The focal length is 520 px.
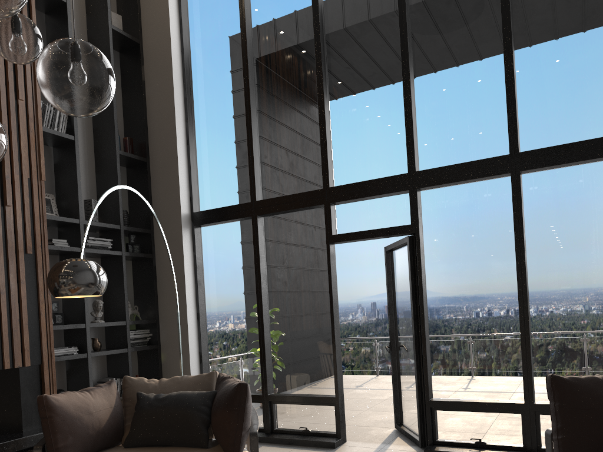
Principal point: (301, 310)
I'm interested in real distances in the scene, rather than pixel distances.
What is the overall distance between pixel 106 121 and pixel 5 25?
4107 mm

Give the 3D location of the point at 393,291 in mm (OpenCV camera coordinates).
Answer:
(977, -194, 5465)

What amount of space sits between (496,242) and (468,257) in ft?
0.86

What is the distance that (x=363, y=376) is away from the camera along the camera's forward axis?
9887mm

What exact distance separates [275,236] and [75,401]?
2701mm

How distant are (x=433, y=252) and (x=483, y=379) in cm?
120

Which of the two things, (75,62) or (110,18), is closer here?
(75,62)

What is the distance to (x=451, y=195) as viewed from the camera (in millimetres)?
4567

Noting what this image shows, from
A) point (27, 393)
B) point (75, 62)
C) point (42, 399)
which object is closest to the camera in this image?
point (75, 62)

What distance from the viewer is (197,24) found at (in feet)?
19.3

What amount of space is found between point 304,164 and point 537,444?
338 cm

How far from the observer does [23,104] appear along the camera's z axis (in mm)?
4417

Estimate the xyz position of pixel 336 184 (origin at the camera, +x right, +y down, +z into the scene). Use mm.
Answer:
(347, -1241, 5098)

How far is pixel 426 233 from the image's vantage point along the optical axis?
4686mm

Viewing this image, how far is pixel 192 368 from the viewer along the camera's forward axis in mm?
5743

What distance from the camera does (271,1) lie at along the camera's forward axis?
540 centimetres

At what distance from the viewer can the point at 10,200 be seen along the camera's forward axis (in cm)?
424

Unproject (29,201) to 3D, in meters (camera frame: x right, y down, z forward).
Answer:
(-2.34, -0.93, 4.44)

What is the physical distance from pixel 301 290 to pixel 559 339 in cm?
242

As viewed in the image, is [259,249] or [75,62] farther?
[259,249]

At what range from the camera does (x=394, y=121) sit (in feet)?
15.8

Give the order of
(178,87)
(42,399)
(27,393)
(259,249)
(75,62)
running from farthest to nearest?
(178,87)
(259,249)
(27,393)
(42,399)
(75,62)

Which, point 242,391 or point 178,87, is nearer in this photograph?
point 242,391
